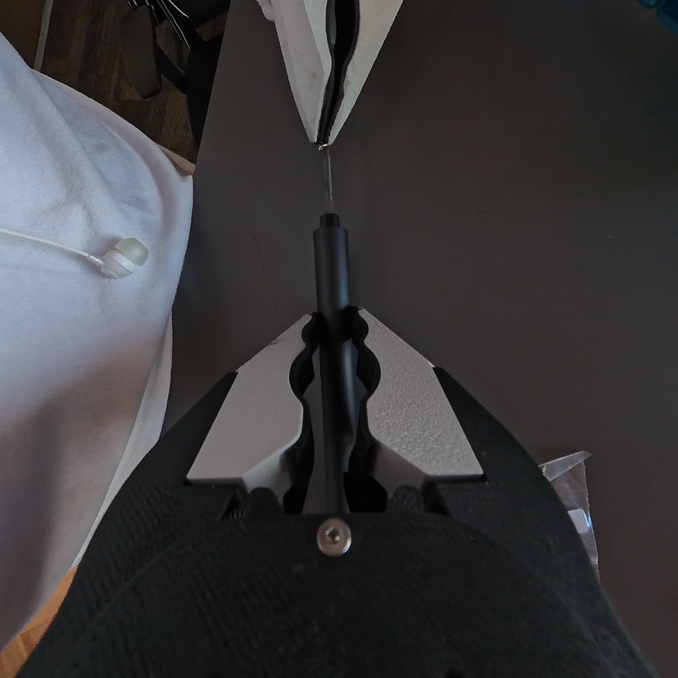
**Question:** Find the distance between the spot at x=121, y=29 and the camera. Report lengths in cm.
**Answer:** Depth: 73.0 centimetres.

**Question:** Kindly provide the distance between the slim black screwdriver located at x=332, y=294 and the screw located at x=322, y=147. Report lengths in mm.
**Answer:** Just about 73 millimetres.

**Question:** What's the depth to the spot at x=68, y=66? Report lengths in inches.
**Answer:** The camera is 61.1 inches from the spot at x=68, y=66.

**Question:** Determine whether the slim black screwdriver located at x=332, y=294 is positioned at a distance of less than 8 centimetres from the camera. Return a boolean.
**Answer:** False

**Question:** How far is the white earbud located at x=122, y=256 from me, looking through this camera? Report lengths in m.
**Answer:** Maybe 0.128 metres.

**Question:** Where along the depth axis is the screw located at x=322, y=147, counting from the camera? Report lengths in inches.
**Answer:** Maybe 5.5 inches.

